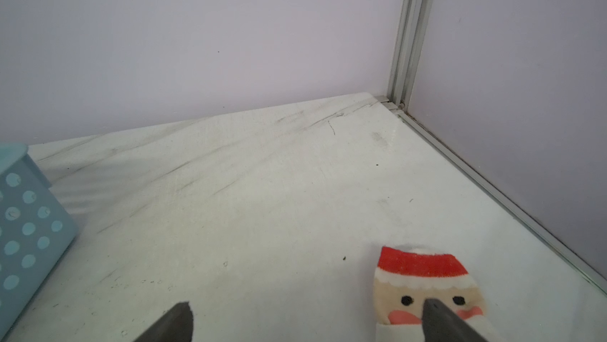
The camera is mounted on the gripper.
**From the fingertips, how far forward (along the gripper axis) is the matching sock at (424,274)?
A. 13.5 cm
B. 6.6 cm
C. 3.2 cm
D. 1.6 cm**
B.

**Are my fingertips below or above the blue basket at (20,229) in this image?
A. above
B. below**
B.

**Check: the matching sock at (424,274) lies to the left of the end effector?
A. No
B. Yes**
A.

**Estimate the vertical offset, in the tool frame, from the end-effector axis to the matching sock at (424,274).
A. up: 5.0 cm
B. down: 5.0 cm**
B.

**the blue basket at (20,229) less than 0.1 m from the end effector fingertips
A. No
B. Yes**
A.

